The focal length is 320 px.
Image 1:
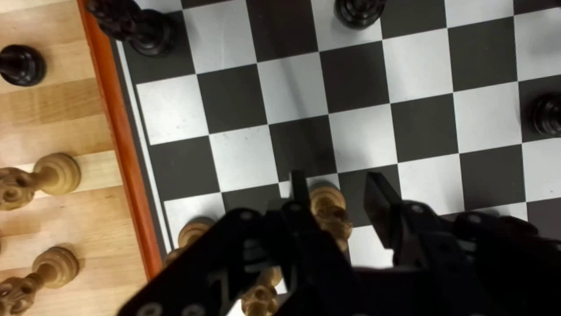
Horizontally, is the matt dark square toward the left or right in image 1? right
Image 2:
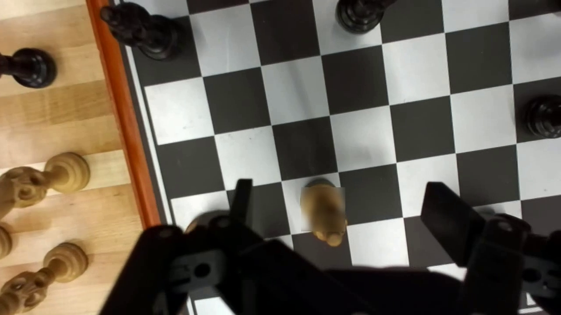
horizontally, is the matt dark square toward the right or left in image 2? right
